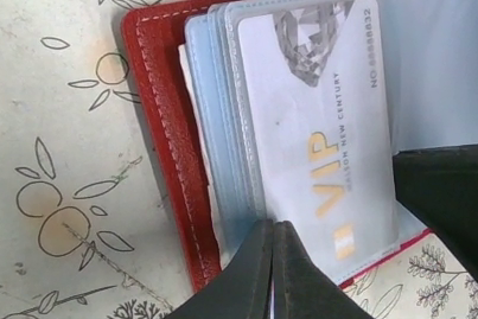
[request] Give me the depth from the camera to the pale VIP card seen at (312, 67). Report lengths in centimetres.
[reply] 14.9 centimetres
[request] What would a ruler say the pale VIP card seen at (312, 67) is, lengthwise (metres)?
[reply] 0.086 metres
